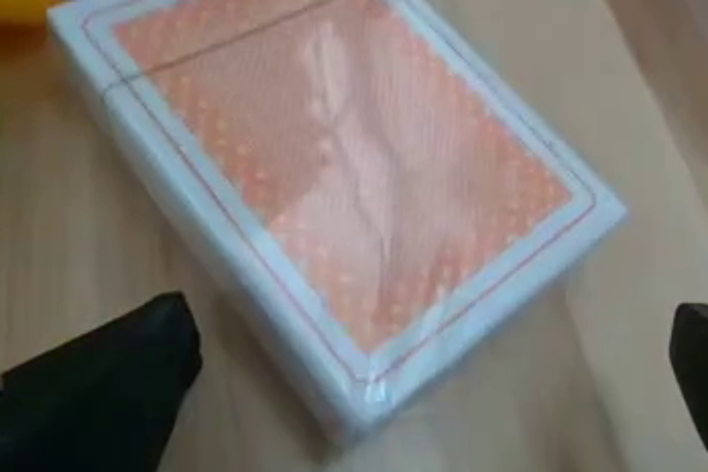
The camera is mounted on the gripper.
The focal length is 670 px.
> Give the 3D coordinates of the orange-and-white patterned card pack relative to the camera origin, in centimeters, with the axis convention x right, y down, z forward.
(-0.1, -0.6, 11.1)
